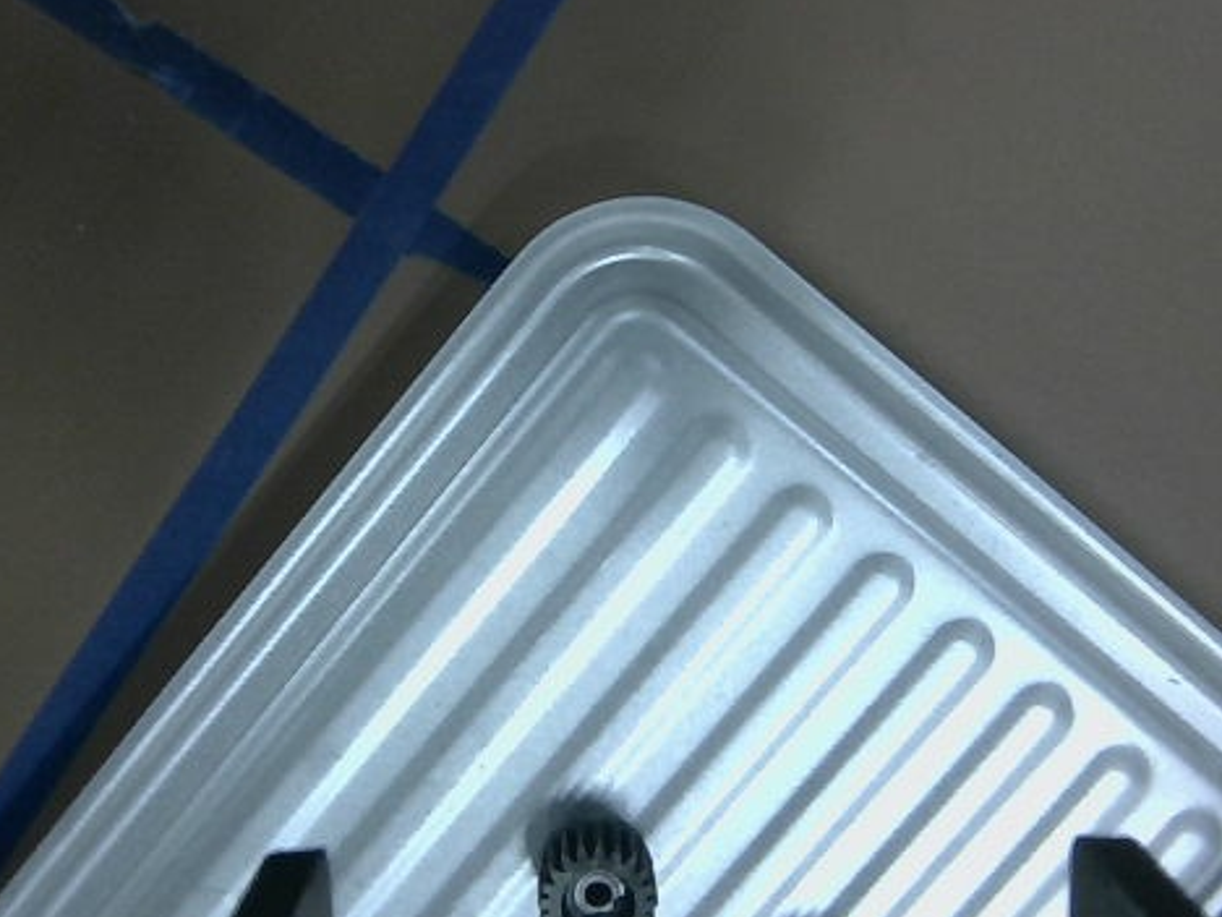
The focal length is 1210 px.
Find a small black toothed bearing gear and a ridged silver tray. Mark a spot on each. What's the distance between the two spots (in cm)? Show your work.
Small black toothed bearing gear: pixel (594, 863), depth ≈ 21.5 cm
Ridged silver tray: pixel (669, 557), depth ≈ 22.1 cm
Difference in the image plane ≈ 5.5 cm
Depth difference = 22.1 - 21.5 = 0.6 cm
Straight-line distance = √(difference in the image plane² + depth difference²) = √(5.5² + 0.6²) = 5.5 cm
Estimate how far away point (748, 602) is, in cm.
22.2
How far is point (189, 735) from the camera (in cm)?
22.0
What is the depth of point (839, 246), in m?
0.218
